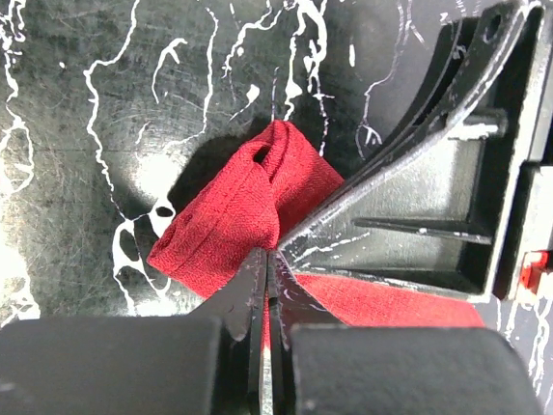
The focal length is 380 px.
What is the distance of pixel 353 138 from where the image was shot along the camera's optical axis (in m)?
0.20

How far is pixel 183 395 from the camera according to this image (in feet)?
0.10

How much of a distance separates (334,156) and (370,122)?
0.03 m

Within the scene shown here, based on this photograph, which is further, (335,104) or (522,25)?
(335,104)

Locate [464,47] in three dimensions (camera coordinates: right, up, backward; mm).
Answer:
(73, 62, -145)

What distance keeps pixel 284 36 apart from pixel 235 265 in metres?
0.11

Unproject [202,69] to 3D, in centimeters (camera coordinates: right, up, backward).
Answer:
(-3.1, 5.8, -15.8)

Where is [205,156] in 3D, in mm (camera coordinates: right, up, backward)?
(-31, 22, -164)

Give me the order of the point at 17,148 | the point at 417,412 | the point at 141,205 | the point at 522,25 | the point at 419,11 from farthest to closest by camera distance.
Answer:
the point at 419,11, the point at 141,205, the point at 17,148, the point at 522,25, the point at 417,412

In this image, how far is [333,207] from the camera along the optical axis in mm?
138

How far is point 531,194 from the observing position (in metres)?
0.12

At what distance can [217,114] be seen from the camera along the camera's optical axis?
0.539ft

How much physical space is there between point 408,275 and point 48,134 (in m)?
0.14

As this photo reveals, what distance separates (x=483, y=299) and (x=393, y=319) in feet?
0.22

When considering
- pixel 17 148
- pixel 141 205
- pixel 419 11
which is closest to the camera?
pixel 17 148

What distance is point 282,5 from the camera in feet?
0.56

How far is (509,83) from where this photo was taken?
11.8 centimetres

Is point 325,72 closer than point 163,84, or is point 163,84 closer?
point 163,84

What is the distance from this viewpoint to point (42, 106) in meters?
0.13

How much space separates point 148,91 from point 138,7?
0.102 feet

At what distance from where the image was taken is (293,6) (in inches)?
6.82

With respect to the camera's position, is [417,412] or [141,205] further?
[141,205]

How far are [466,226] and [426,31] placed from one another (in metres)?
0.13
